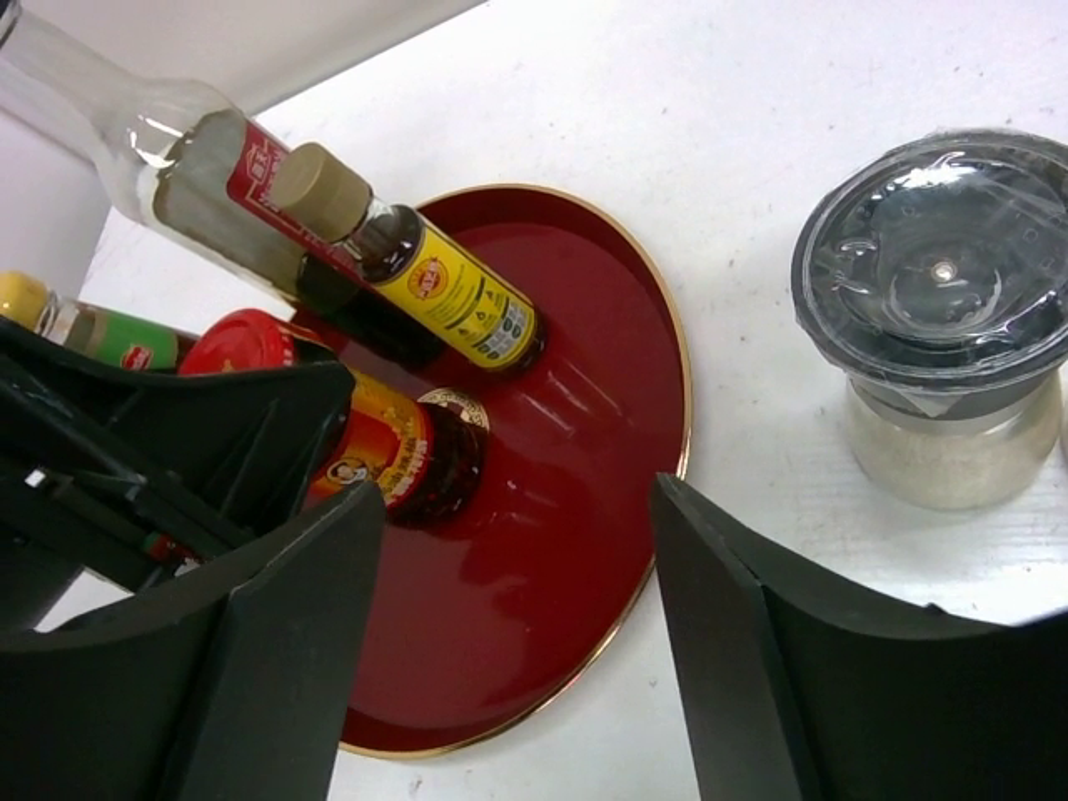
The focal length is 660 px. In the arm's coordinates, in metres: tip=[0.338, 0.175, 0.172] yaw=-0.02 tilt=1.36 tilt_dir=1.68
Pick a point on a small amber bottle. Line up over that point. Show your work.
Small amber bottle: pixel (421, 271)
Spot straight below the gripper: (715, 589)
Offset right in the picture ≈ -0.075 m
Offset up in the picture ≈ 0.121 m
Picture right, in the arm's axes = (cos(yaw), sin(yaw)) = (cos(-0.02), sin(-0.02)) = (1.000, -0.020)
Picture up, in the arm's axes = (-sin(yaw), cos(yaw)) = (0.020, 1.000)
Move = offset right × picture right + offset up × picture up = -0.075 × (1.000, -0.020) + 0.121 × (0.020, 1.000) = (-0.073, 0.122) m
Goal = tip + move = (0.338, 0.175) + (-0.073, 0.122) = (0.265, 0.297) m
Distance to move = √((-0.073)² + 0.122²) = 0.142 m
Lined up already (within 0.02 m)? 0.142 ≥ 0.02, so no
